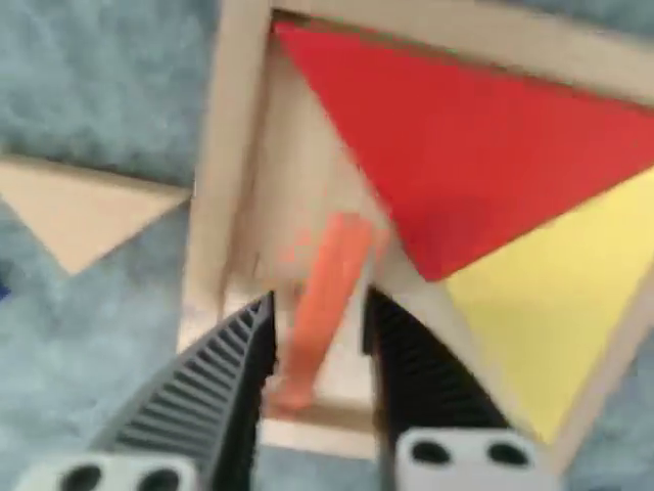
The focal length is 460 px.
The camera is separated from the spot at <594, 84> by 9.8 cm.
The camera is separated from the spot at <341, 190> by 11.4 cm.
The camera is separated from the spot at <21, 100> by 10.3 cm.
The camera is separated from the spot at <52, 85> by 10.2 cm.
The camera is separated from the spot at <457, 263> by 11.7 cm.
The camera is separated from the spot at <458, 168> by 10.7 cm.
